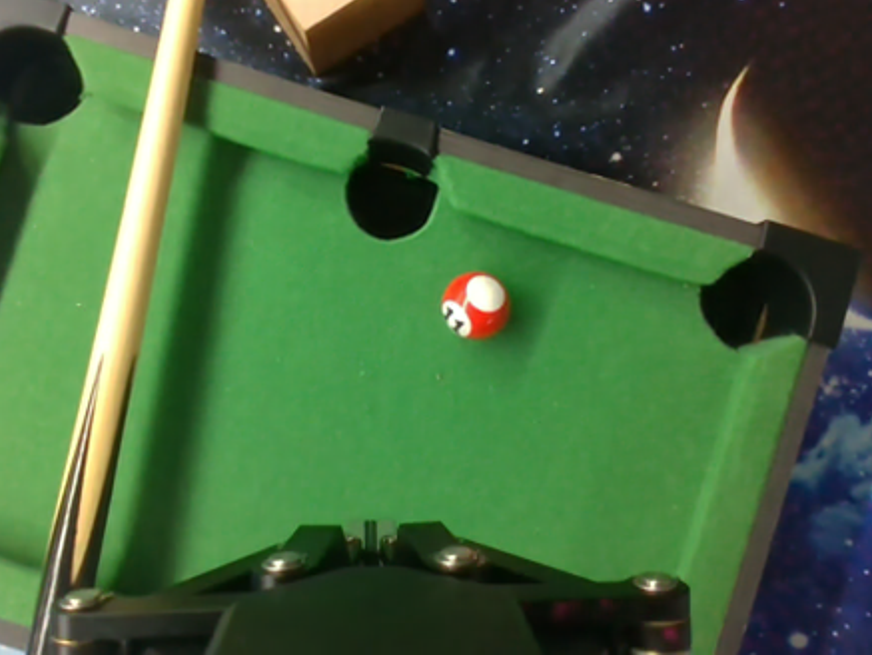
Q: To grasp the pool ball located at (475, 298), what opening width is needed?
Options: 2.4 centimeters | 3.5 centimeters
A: 2.4 centimeters
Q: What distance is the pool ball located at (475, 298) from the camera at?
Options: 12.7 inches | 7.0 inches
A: 12.7 inches
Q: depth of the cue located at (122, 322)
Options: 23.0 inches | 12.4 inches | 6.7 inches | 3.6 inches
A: 12.4 inches
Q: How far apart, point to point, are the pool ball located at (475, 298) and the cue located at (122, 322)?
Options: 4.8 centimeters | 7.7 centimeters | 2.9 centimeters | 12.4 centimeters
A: 12.4 centimeters
